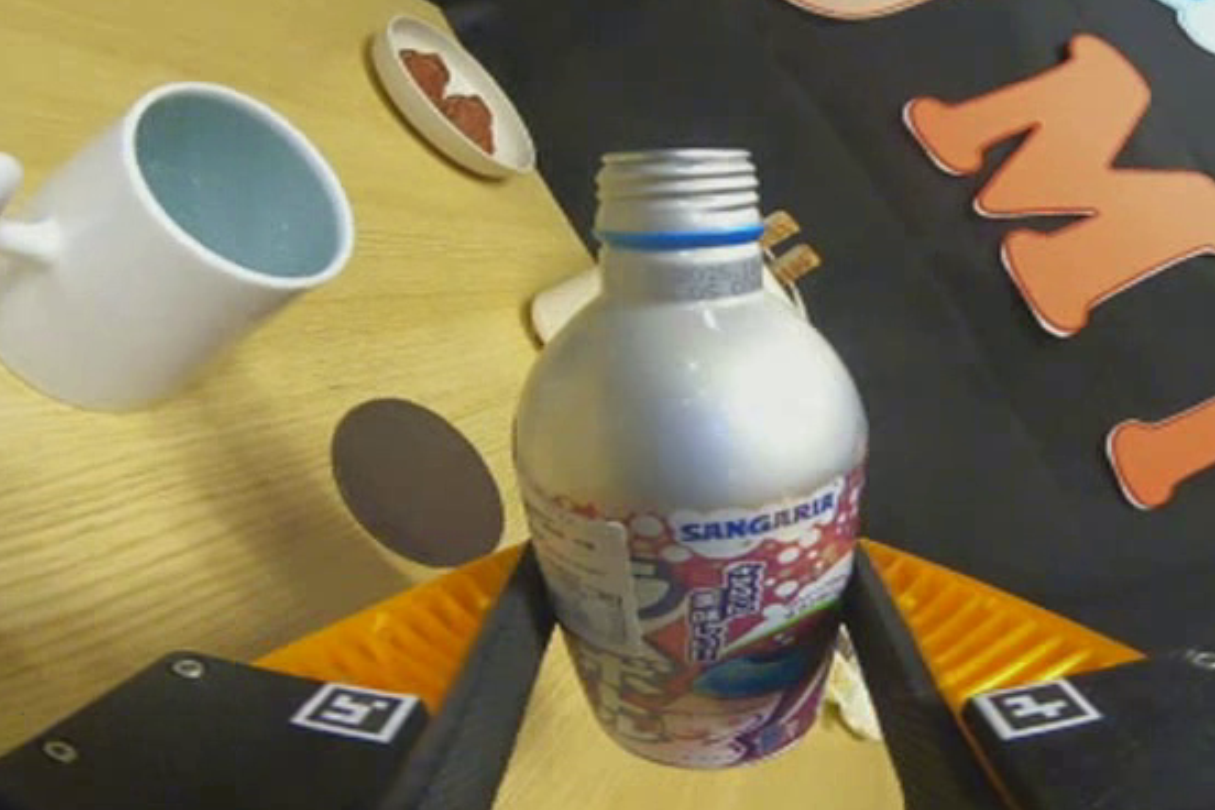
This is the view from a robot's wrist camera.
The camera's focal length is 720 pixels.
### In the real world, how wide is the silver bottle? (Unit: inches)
about 2.3 in

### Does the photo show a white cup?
yes

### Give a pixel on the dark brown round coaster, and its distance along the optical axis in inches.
(x=417, y=480), 11.1 in

